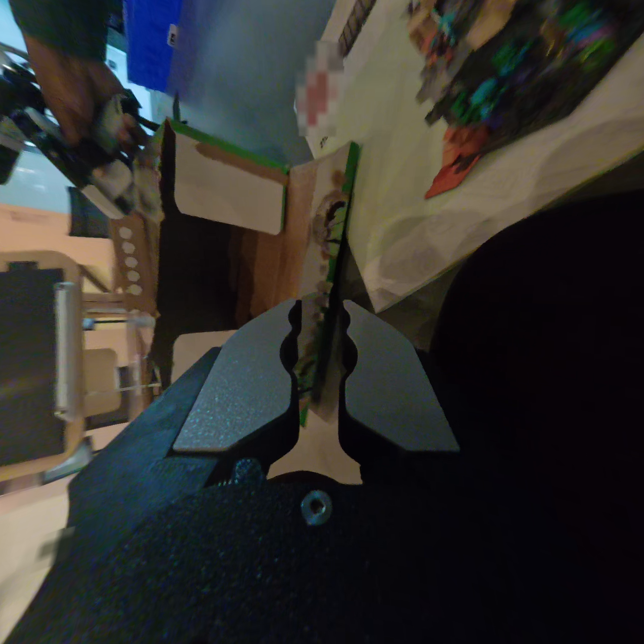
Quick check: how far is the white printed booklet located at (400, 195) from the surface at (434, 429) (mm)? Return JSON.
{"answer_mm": 119}
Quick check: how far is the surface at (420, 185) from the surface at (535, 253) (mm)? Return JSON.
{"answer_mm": 67}
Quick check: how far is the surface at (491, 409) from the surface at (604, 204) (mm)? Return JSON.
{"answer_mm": 71}
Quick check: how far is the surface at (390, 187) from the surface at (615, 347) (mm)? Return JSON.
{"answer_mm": 115}
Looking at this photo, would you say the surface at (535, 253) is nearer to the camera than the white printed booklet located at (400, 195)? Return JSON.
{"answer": true}
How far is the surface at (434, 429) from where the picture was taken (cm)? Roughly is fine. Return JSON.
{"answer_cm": 7}
